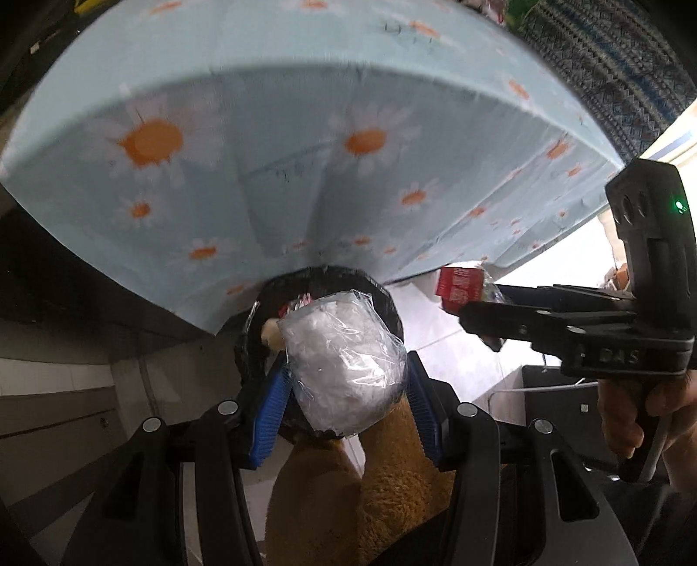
[request] distance from the daisy-cloth bench near (305,131) to the spot at (300,202) in centimeters? Use a full sentence.
[reply] The distance of the daisy-cloth bench near (305,131) from the spot at (300,202) is about 7 cm.
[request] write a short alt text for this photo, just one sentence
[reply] a gripper with blue-tipped jaws holds a wad of clear plastic near a table covered in a daisy-print cloth.
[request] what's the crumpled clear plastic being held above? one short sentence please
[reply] it's being held above a bin lined with a black bag.
[request] Is it more than 240 cm from the camera to the spot at (418,291)? (Y/N)
[reply] N
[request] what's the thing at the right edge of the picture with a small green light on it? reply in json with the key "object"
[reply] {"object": "black hand-held gripper"}
[request] Compute the depth of the daisy-cloth bench near (305,131) in camera coordinates. Answer in centimeters. Use a full sentence.
[reply] In this image, the depth of the daisy-cloth bench near (305,131) is roughly 11 cm.
[request] Let me know the depth of the spot at (405,85). Answer in centimeters. Use a full sentence.
[reply] Looking through the camera, the spot at (405,85) is about 9 cm away.
